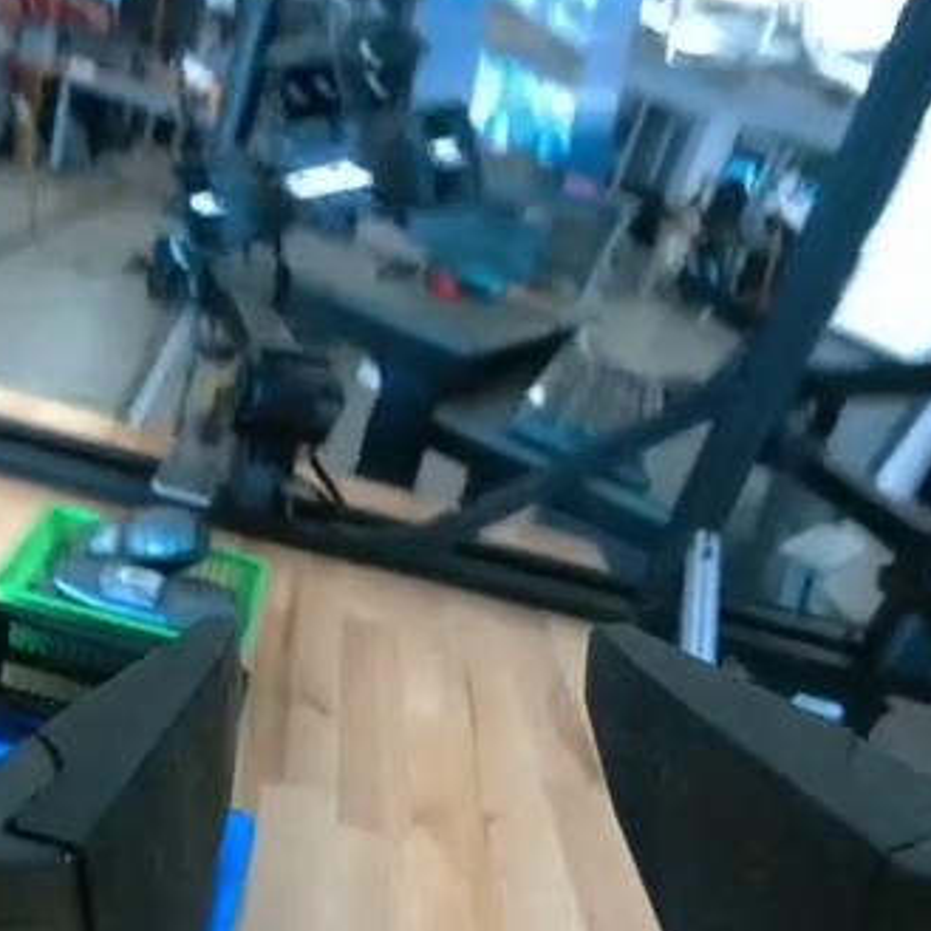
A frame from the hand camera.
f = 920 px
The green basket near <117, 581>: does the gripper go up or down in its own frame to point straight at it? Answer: Down.
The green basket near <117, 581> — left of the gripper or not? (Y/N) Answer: Y.
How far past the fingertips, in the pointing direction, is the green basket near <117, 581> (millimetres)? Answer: Roughly 373 mm.
